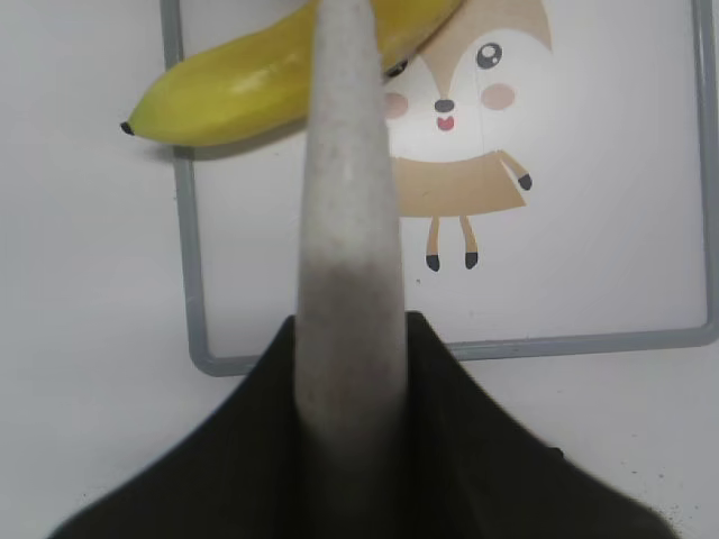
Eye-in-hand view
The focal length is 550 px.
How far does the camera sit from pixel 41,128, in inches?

The depth is 9.3 inches.

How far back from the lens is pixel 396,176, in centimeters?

Close to 22.6 centimeters.

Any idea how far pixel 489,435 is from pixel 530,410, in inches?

Around 6.8 inches, point to point.

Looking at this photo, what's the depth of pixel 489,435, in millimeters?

The depth is 76 millimeters.

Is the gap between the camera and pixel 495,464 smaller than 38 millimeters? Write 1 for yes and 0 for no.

0

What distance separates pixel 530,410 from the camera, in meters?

It's 0.234 meters away.

